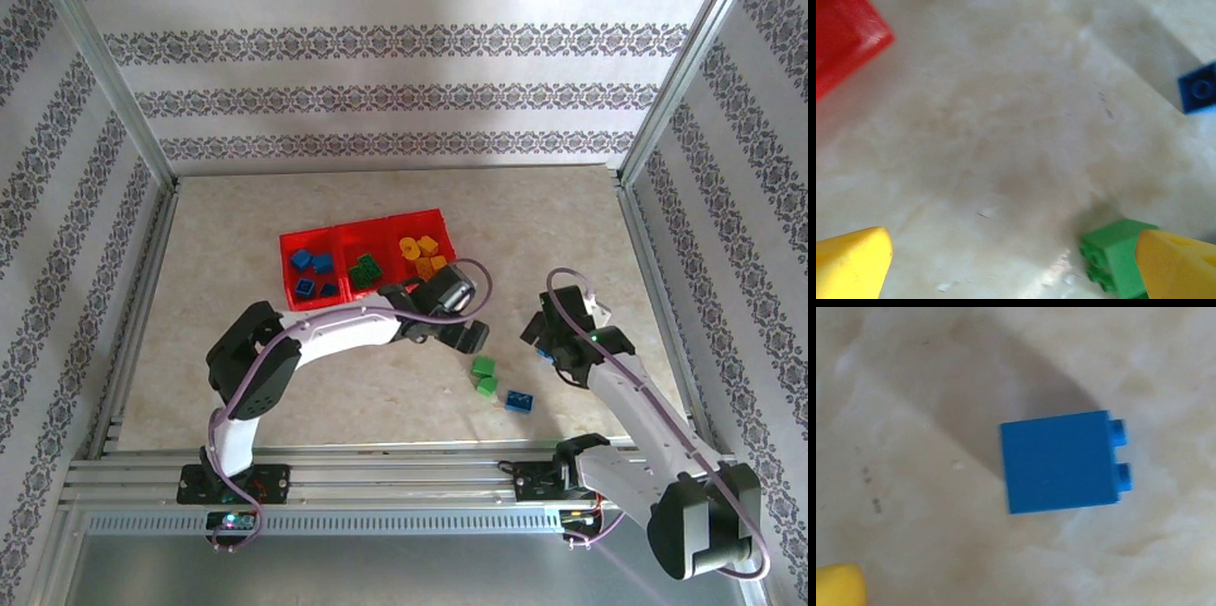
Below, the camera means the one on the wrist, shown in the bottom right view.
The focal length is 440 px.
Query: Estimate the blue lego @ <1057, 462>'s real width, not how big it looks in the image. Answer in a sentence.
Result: A gripper closing on the blue lego @ <1057, 462> needs an opening of about 3.8 centimeters.
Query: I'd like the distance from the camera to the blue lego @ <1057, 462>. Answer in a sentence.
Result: The photo places the blue lego @ <1057, 462> at a depth of 14.9 centimeters.
